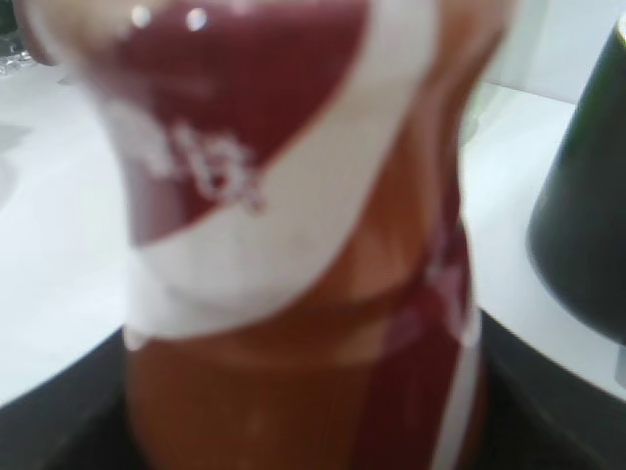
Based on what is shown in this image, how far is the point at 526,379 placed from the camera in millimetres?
76

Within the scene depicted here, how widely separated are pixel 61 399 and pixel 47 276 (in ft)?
0.741

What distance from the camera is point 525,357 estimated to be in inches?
3.29

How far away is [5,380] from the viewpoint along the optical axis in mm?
224

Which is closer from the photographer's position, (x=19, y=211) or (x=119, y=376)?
(x=119, y=376)

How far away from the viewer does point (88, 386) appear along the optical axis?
0.249 feet

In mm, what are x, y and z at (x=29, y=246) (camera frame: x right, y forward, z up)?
(-171, 290, -17)

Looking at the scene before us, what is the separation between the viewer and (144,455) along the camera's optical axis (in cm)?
8.7

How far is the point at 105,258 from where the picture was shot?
27.1 cm

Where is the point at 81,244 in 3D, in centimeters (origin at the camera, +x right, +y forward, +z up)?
(-13.7, 28.3, -1.6)

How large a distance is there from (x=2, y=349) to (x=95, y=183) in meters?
0.123

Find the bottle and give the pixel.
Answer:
(292, 246)

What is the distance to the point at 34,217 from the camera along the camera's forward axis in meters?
0.308

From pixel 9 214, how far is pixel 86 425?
301 millimetres

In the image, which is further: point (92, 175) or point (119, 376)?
point (92, 175)

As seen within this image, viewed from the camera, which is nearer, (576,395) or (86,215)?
(576,395)

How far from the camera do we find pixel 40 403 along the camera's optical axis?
0.072 meters
